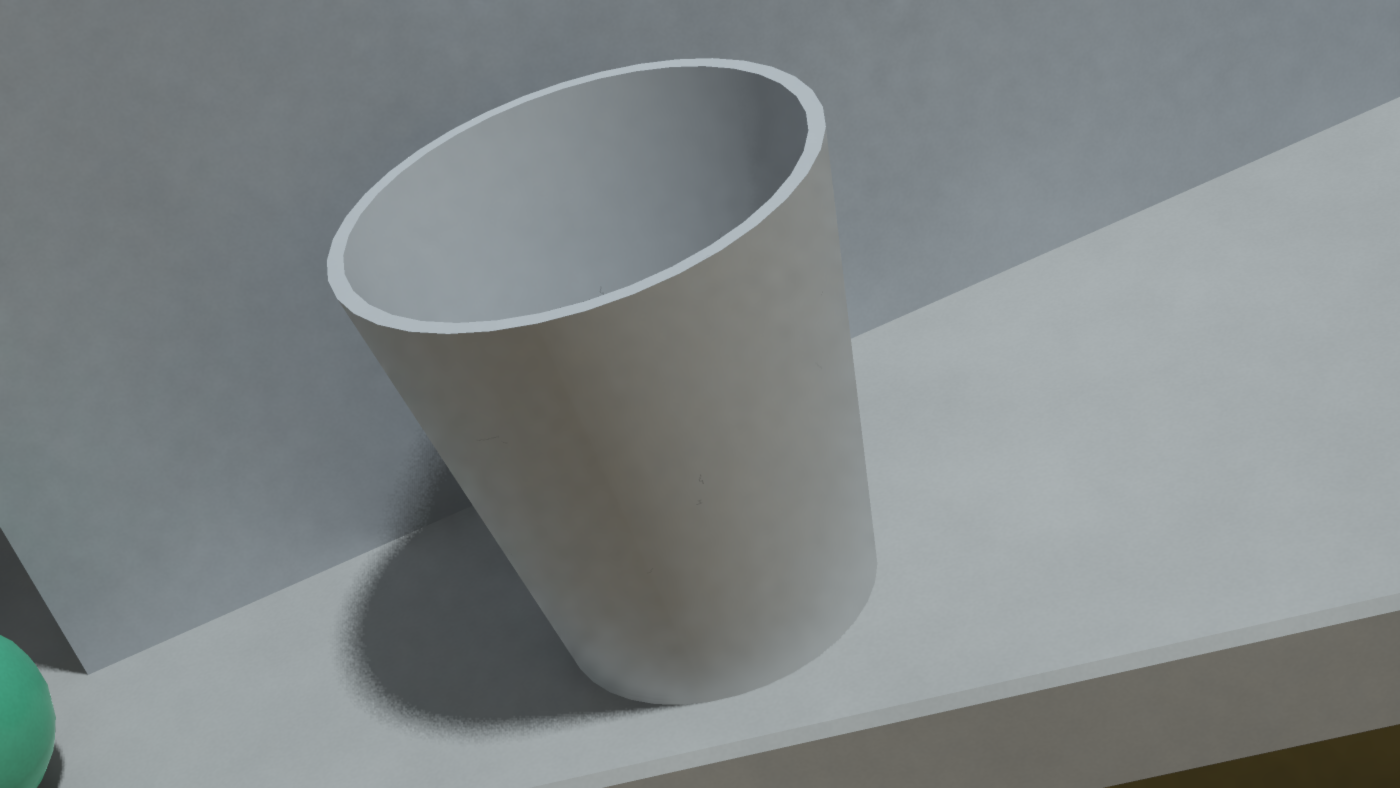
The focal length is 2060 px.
In the real scene, the surface at [1178, 553] and the cup at [649, 394] are separated by 4 inches, point to point.
Seen from the camera, the surface at [442, 423] lies at a depth of 14 inches.
The cup at [649, 394] is at a depth of 13 inches.
The distance from the camera to the surface at [26, 418] is 16 inches.
